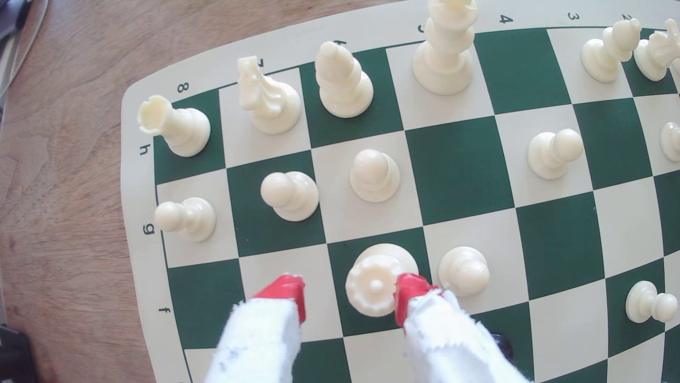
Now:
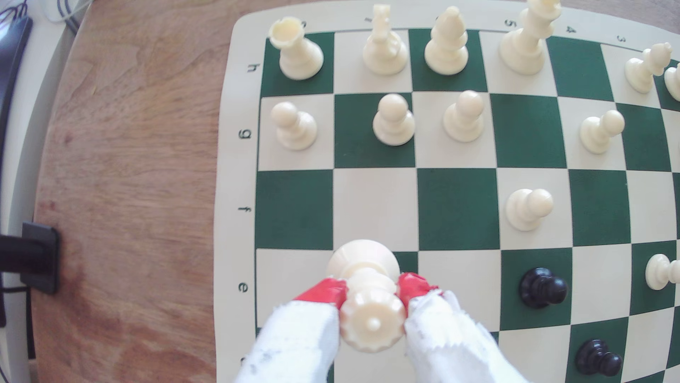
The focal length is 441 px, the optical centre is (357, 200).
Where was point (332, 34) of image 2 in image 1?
[216, 91]
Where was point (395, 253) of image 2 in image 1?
[321, 340]
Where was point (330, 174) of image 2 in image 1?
[236, 263]
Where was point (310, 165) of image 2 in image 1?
[214, 256]
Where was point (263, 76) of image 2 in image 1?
[155, 158]
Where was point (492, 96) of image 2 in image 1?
[408, 134]
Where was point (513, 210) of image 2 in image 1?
[447, 275]
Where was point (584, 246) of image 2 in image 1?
[544, 297]
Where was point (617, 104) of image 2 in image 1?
[575, 106]
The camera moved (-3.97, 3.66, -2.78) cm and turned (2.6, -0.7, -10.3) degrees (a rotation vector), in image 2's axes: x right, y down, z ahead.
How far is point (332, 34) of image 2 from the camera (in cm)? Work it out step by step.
Same point in image 1: (216, 91)
Lens distortion: too large to triangulate
Depth: about 21.4 cm
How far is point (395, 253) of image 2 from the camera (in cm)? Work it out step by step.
Same point in image 1: (321, 340)
Lens distortion: too large to triangulate
Depth: about 19.2 cm
